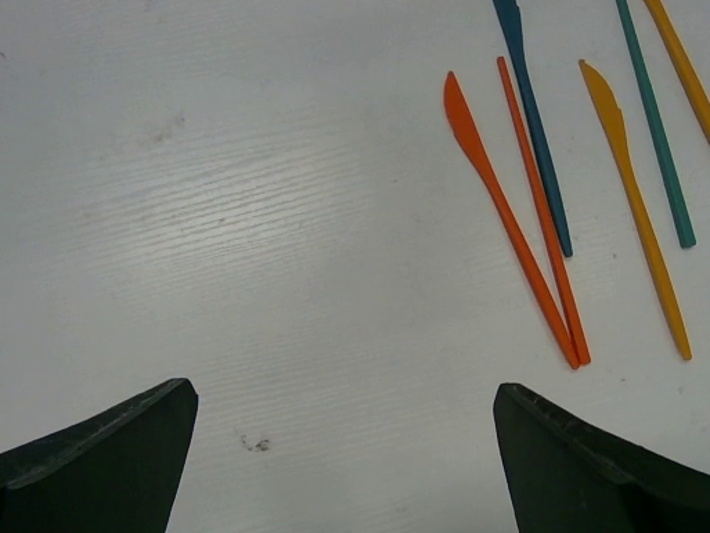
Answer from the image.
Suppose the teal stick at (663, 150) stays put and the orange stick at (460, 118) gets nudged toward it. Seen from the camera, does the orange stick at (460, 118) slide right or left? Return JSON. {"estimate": "right"}
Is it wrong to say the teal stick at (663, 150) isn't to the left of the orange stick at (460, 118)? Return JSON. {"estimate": "no"}
